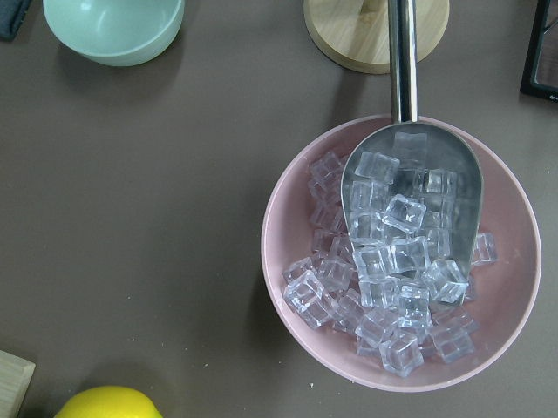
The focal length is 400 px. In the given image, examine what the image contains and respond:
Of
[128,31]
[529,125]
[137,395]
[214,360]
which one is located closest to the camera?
[137,395]

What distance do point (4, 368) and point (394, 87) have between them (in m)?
0.410

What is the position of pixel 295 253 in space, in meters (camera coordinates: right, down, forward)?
(0.013, 0.040, 0.350)

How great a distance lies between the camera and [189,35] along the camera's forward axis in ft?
1.410

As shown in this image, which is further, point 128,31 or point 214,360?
point 128,31

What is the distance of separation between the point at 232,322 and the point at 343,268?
12.2 cm

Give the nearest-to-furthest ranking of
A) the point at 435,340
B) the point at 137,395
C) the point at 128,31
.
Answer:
the point at 435,340 < the point at 137,395 < the point at 128,31

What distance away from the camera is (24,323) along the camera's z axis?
0.384 meters

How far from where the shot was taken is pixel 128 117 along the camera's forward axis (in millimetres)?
416

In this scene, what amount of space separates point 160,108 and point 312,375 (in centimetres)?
30.2

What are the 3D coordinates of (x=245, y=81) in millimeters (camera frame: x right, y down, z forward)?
(-36, -131, 418)

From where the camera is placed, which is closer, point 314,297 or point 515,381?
point 314,297

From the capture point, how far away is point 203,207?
39.7 centimetres

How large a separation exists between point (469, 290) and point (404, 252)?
0.280 feet

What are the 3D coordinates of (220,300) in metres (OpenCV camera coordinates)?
(-0.057, 0.088, 0.380)

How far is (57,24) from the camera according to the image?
1.250 feet

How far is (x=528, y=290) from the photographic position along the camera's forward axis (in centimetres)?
28.6

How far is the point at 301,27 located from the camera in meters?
0.426

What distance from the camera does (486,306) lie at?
0.319 metres

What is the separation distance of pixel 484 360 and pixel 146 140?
35.4 cm

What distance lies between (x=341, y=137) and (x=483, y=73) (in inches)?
8.08

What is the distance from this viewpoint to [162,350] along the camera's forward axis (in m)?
0.375

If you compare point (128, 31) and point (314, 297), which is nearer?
point (314, 297)
